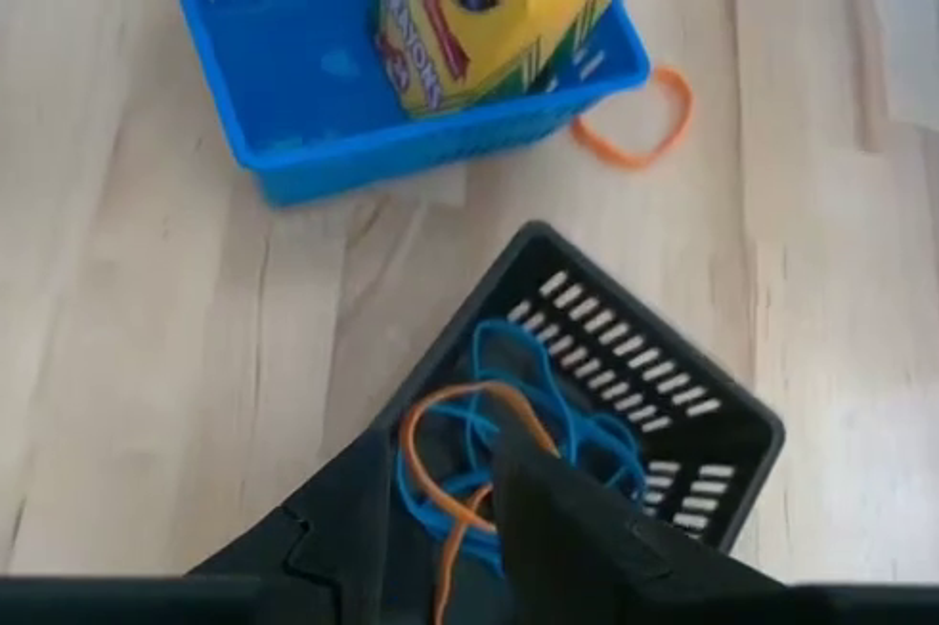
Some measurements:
Relative to the fingertips, the closer of the slotted blue plastic tray seen at (268, 65) and the yellow-green crayon box seen at (467, 48) is the yellow-green crayon box.
